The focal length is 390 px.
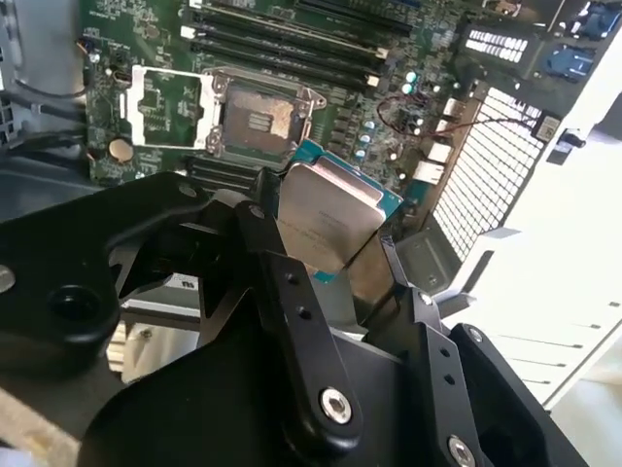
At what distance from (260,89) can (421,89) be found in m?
0.133

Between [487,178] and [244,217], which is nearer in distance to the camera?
[244,217]

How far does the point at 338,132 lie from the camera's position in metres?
0.331

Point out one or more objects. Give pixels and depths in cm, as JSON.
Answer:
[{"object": "cpu", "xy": [325, 216], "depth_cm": 14.3}]

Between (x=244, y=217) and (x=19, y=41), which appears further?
(x=19, y=41)

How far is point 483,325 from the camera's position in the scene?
50.2cm

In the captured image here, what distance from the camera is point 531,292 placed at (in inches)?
18.71

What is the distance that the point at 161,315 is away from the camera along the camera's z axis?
0.246 m

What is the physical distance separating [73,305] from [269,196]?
75mm

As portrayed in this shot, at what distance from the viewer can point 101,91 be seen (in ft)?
1.036

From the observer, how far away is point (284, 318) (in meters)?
0.074

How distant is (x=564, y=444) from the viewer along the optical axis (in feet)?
0.278

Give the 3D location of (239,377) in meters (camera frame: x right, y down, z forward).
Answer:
(-0.013, 0.026, 0.069)

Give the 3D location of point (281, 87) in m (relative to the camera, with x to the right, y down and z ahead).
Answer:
(-0.024, -0.120, 0.315)

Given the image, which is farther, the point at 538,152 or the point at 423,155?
the point at 423,155

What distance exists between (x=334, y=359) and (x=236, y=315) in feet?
0.090

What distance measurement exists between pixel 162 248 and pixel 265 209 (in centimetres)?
3.2

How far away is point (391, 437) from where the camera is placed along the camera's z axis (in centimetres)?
7.0
